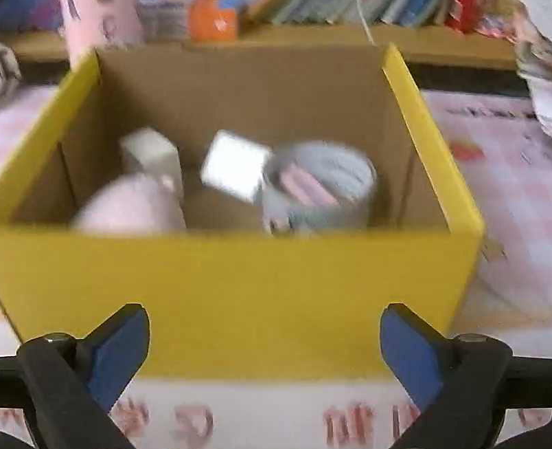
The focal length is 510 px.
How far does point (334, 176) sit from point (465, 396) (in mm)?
310

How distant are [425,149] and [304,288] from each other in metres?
0.116

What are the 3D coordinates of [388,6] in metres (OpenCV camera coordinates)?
(0.148, -0.279, 0.609)

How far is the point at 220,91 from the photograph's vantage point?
39.9 cm

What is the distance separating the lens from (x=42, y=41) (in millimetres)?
599

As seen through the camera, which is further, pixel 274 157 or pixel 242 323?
pixel 274 157

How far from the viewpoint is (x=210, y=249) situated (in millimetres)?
218

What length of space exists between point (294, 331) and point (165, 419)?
93 mm

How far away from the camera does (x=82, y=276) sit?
230mm

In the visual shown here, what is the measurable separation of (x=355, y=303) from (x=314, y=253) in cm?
4.1

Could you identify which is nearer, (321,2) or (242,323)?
(242,323)

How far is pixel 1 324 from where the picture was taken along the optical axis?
31.7 cm

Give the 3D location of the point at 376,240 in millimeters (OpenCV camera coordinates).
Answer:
(43, 7, 216)

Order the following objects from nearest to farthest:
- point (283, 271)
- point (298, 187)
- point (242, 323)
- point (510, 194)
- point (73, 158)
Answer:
point (283, 271), point (242, 323), point (73, 158), point (298, 187), point (510, 194)

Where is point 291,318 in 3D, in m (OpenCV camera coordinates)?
(0.008, 0.046, 0.251)

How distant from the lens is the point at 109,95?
39.8 centimetres

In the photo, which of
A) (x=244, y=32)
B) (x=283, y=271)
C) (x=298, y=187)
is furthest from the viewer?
(x=244, y=32)

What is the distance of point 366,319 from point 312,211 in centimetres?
11.2

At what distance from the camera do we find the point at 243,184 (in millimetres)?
392

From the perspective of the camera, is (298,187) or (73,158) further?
(298,187)

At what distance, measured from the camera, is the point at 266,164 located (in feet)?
1.252

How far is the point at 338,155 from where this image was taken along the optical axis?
0.395 meters

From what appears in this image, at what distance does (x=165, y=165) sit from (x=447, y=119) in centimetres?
31.6
